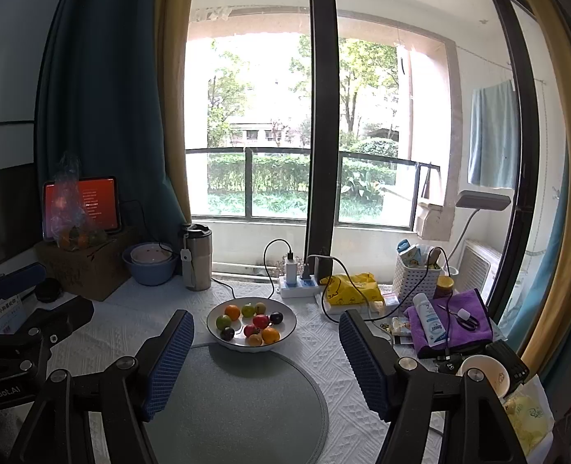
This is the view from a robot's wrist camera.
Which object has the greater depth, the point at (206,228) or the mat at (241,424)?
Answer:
point at (206,228)
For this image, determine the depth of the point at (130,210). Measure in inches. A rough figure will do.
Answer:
27
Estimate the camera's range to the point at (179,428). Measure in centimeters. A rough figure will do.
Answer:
24
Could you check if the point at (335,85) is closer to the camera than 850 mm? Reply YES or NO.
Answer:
YES.
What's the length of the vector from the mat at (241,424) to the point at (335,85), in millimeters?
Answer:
744
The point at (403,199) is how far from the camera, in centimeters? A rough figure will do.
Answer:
215
